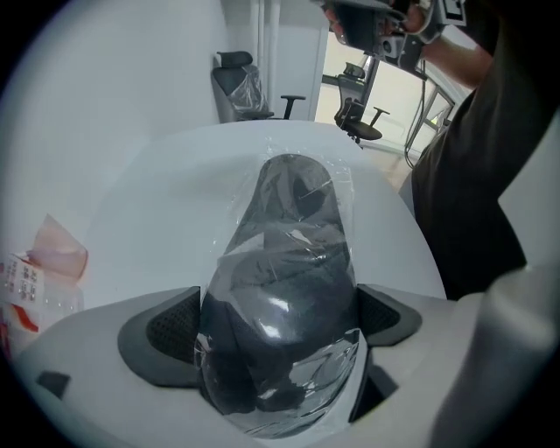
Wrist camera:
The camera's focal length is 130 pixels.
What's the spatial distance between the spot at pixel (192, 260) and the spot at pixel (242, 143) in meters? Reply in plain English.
About 0.239 metres, straight-line.
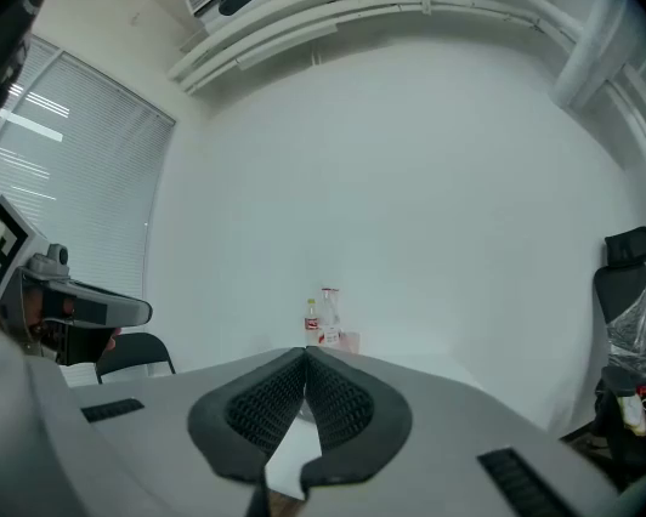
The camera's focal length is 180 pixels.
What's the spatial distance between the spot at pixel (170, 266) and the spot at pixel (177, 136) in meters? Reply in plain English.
About 1.084 metres, straight-line.
